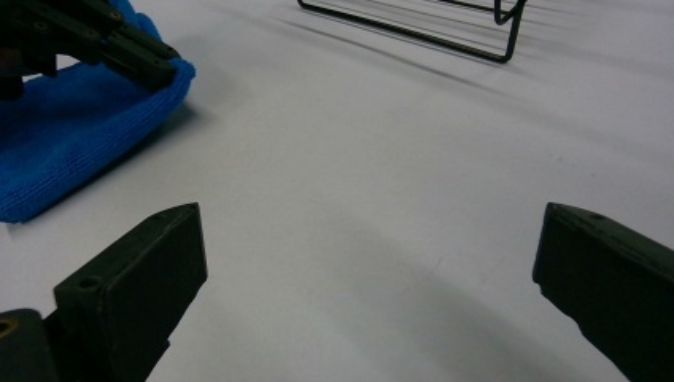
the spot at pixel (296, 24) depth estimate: 11.8 in
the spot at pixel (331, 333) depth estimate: 5.5 in
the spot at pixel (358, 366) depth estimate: 5.1 in
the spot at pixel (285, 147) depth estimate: 8.3 in
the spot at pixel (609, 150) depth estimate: 6.4 in
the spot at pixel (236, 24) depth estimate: 12.8 in
